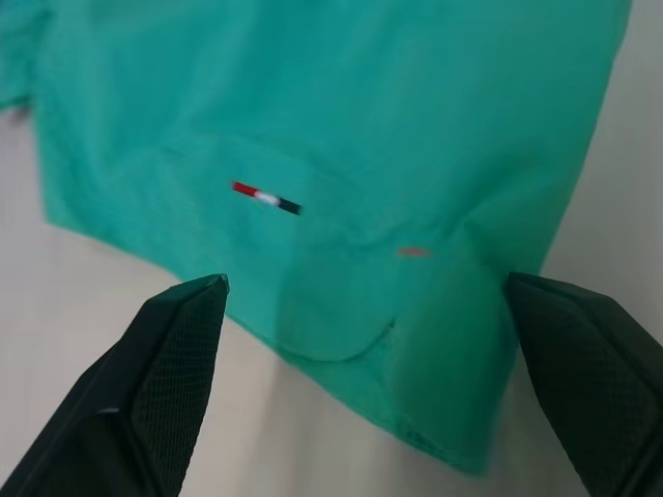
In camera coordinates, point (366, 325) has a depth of 0.108 m.
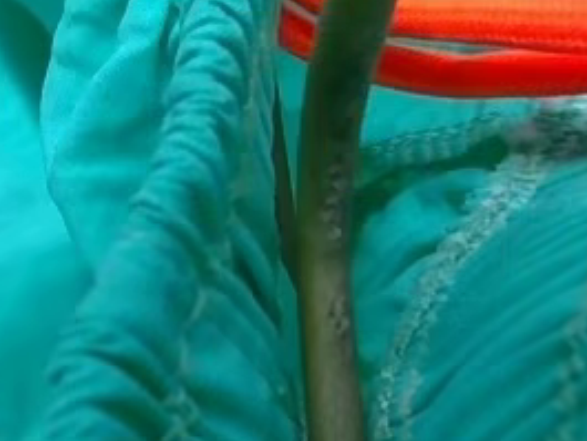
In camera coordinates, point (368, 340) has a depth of 0.088 m.
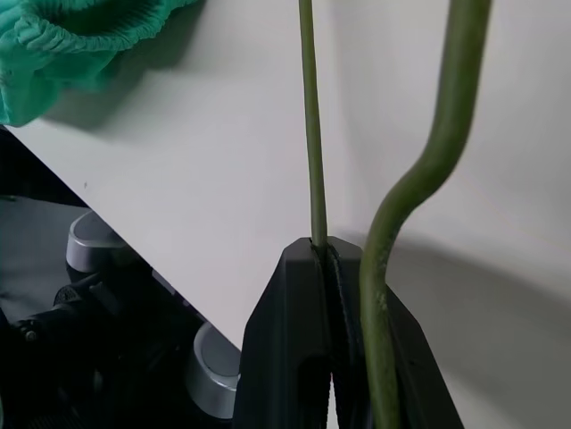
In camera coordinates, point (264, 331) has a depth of 0.063 m.
